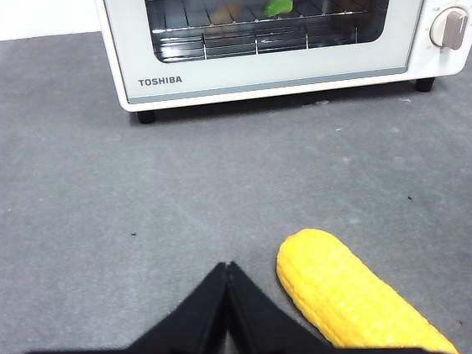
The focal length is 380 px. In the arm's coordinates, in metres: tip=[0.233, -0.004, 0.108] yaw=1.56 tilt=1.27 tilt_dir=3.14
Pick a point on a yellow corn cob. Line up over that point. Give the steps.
Yellow corn cob: pixel (347, 303)
Going straight down, the gripper lands: below the image
Gap right in the image ≈ 0.057 m
Gap up in the image ≈ 0.039 m
Image right, in the arm's axes = (cos(yaw), sin(yaw)) = (cos(1.56), sin(1.56)) = (0.011, 1.000)
Image up, in the arm's axes = (-sin(yaw), cos(yaw)) = (-1.000, 0.011)
Move = gap right · image right + gap up · image up = 0.057 · (0.011, 1.000) + 0.039 · (-1.000, 0.011) = (-0.038, 0.057) m
Goal = tip + move = (0.233, -0.004) + (-0.038, 0.057) = (0.195, 0.053) m
Distance to move = √((-0.038)² + 0.057²) = 0.069 m
Lined up before the move (within 0.02 m)? 0.069 ≥ 0.02, so no
